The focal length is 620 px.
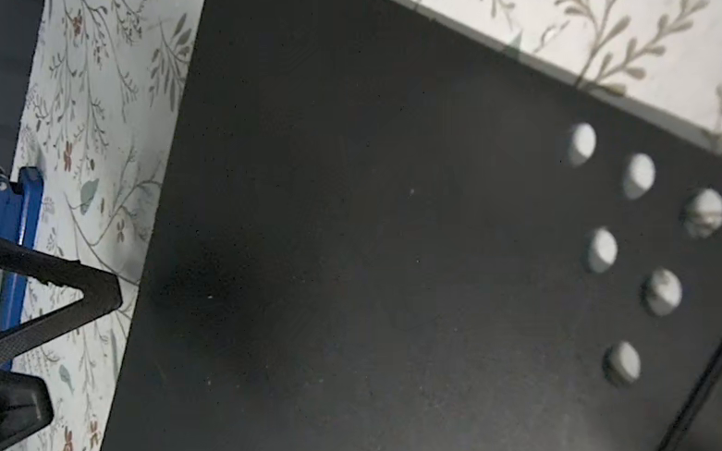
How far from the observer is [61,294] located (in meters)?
0.417

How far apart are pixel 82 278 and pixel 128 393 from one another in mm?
56

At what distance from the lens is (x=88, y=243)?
0.380 metres

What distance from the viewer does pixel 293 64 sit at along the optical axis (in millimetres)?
219

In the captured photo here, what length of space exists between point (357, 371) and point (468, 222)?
55 mm

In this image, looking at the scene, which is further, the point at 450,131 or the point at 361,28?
the point at 361,28

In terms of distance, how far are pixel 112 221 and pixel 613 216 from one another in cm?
29.3

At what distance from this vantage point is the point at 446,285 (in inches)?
5.94

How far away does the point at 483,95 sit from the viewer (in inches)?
5.82

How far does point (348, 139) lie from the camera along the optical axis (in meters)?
0.190

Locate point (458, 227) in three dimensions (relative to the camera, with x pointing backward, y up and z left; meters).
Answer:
(-0.150, -0.001, -0.024)

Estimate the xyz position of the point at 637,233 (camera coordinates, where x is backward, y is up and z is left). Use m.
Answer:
(-0.111, -0.001, -0.052)

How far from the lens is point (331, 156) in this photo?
0.196 m

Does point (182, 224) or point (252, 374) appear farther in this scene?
point (182, 224)

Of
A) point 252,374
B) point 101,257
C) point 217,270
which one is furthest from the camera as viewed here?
point 101,257

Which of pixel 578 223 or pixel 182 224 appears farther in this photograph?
pixel 182 224

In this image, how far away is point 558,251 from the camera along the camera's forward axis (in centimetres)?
12.6

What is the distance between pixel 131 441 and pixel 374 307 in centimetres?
18.4

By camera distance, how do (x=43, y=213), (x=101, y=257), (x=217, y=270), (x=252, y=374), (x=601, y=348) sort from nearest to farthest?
(x=601, y=348)
(x=252, y=374)
(x=217, y=270)
(x=101, y=257)
(x=43, y=213)

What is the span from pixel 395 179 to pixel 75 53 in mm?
324

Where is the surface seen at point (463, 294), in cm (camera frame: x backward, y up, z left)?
(-14.6, -1.6, -2.5)

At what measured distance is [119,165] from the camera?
1.142ft
